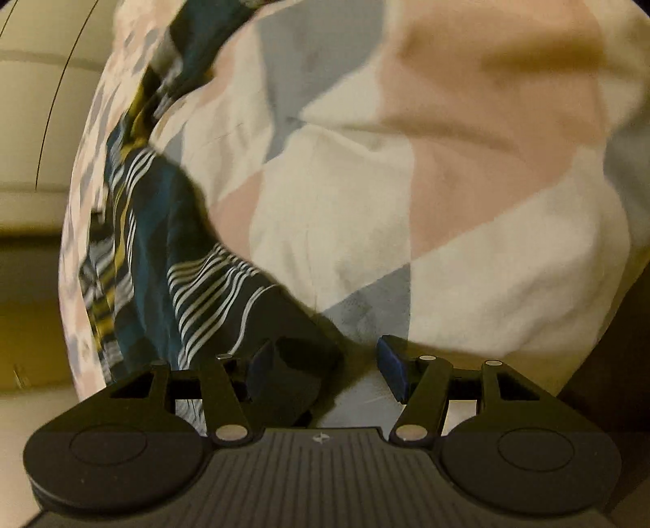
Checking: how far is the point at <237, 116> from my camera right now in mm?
Around 231 millimeters
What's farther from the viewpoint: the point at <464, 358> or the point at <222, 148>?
The point at <222, 148>
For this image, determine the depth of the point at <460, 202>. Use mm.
Around 127 millimeters
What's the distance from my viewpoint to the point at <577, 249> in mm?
Around 93 millimeters
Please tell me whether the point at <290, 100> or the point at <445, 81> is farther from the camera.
The point at <290, 100>
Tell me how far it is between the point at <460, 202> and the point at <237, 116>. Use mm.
Around 200 millimeters
